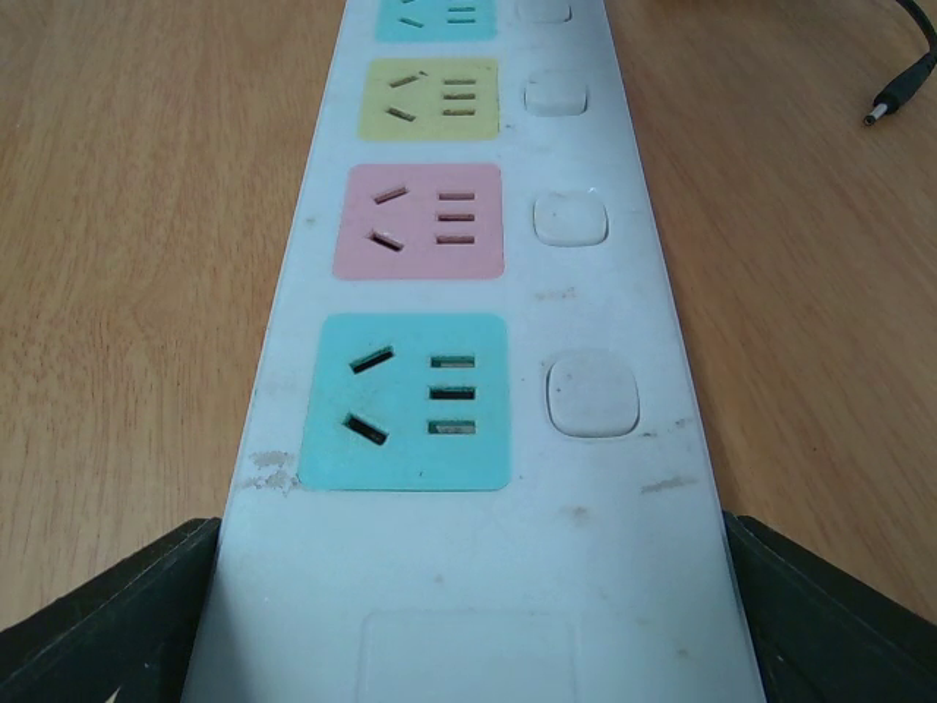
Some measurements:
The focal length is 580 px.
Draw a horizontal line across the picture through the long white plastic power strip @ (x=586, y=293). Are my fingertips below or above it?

Below

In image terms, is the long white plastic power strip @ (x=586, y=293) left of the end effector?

No

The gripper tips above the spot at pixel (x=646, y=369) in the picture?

No

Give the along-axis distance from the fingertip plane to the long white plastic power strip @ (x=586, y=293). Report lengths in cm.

3.5 centimetres

